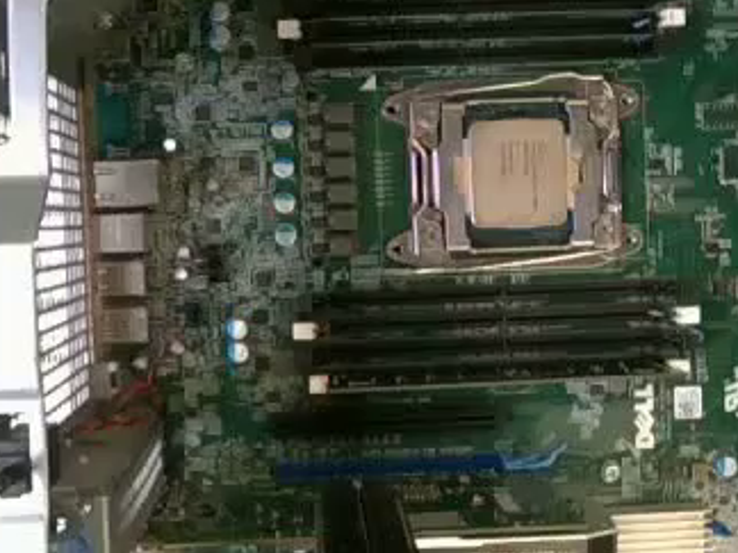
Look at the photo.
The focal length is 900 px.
Verify: pixel <258, 164> has smaller depth from the camera than pixel <586, 526>.
no
Find the depth of pixel <174, 171>. Reply in plain English.
It's about 35.0cm away.
What is the depth value of pixel <322, 58>? Reply in plain English.
Maybe 35.1cm.
Could you estimate how far pixel <695, 506> is from the camera? Reply in plain English.
Looks like 37.4cm.
How far does pixel <276, 174> lie from the point of view of this shot? Reply in plain English.
Approximately 34.6cm.
what depth is pixel <556, 428> at
Reply in plain English.
Roughly 37.0cm.
